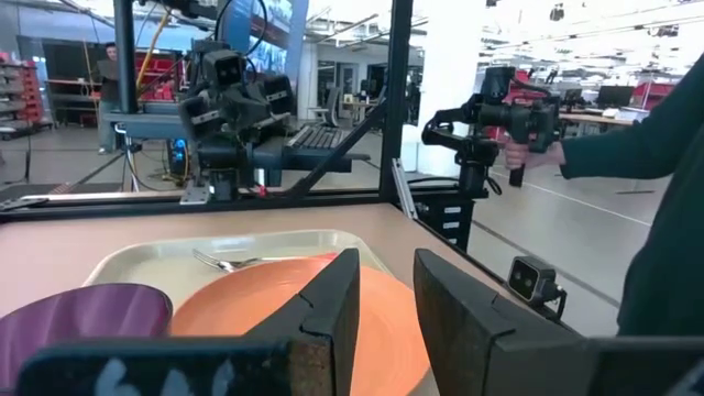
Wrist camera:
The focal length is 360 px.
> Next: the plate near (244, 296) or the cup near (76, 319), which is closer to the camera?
the cup
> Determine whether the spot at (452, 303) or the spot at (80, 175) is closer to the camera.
the spot at (452, 303)
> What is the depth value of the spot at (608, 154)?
62.1 cm
